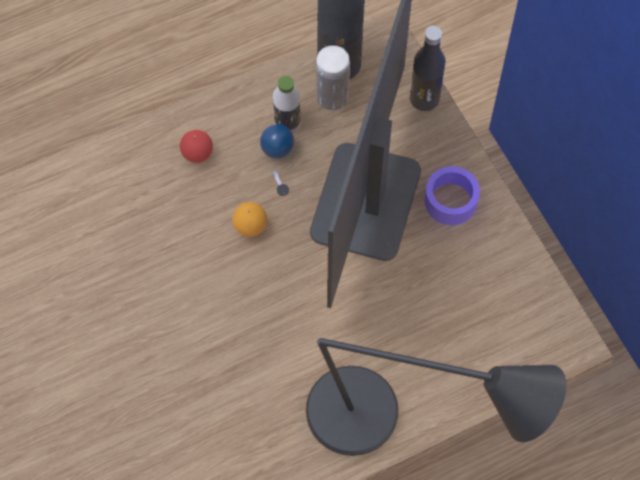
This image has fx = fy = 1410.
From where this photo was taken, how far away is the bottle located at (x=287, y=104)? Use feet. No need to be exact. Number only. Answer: 9
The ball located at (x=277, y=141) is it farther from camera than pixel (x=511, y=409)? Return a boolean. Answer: true
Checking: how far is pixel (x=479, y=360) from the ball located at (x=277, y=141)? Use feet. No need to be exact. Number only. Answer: 2
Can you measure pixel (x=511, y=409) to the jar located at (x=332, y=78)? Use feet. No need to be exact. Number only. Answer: 3
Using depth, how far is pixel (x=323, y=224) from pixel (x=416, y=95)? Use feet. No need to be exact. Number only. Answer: 1
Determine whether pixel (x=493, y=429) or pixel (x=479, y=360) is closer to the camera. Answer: pixel (x=479, y=360)
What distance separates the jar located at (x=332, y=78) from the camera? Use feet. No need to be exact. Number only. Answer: 9
